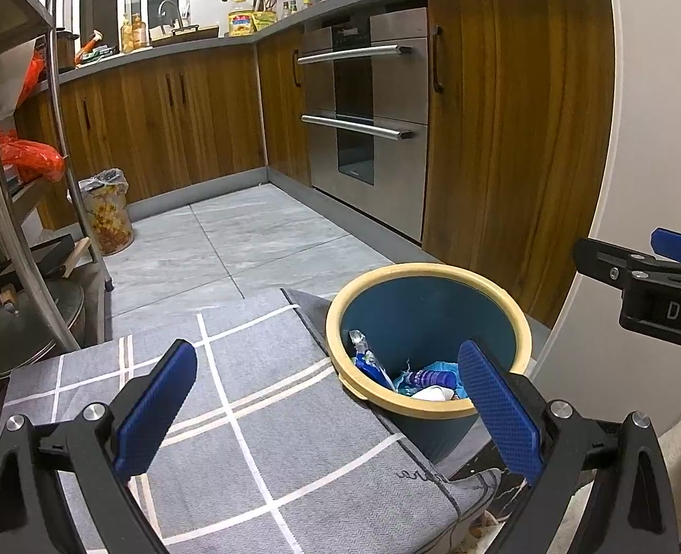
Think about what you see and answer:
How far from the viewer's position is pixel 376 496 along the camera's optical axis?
0.24 meters

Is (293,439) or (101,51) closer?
(293,439)

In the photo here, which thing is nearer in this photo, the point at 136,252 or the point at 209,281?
the point at 209,281

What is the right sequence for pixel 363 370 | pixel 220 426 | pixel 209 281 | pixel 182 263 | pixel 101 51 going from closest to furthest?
pixel 220 426 → pixel 363 370 → pixel 209 281 → pixel 182 263 → pixel 101 51

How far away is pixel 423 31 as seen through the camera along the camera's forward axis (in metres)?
0.54

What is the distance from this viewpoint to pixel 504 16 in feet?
1.27

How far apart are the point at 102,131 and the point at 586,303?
1.69 m

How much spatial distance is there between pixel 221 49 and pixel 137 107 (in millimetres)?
472

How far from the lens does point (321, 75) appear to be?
0.92 metres

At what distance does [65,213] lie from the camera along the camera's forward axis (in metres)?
1.09

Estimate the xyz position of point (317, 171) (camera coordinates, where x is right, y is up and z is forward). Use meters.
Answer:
(-0.086, 0.393, 1.175)

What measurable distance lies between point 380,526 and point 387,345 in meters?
0.34

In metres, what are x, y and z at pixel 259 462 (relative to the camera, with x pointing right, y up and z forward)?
(-0.075, -0.181, 0.272)

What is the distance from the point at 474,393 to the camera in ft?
0.33

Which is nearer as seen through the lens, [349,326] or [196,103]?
[349,326]

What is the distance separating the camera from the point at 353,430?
300mm

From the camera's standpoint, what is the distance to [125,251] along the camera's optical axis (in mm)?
1097

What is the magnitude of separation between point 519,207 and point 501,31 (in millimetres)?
340

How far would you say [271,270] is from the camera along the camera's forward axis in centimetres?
96.9

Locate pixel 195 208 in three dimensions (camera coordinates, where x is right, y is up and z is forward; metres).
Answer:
(-0.692, 0.321, 1.422)

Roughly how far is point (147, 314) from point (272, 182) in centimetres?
104.5

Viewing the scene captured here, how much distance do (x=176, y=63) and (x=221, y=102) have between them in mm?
302

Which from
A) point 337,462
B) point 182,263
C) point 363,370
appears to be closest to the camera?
point 337,462
